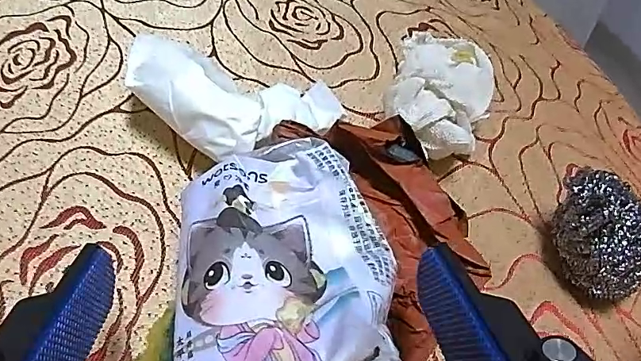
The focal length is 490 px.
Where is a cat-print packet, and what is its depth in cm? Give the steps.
Position in the image: (286, 264)
Edge pixels: (176, 282), (395, 271)
Apparent size = sqrt((395 - 176)**2 + (282 - 271)**2) = 219 px
Physical size ~ 5.7 cm
Distance = focal length * physical size / apparent size = 490 * 5.7 / 219 = 12.8 cm
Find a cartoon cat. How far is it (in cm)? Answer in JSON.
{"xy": [251, 282], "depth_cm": 11.2}
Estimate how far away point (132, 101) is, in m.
0.233
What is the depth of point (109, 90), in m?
0.236
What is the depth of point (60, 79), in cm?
23.8
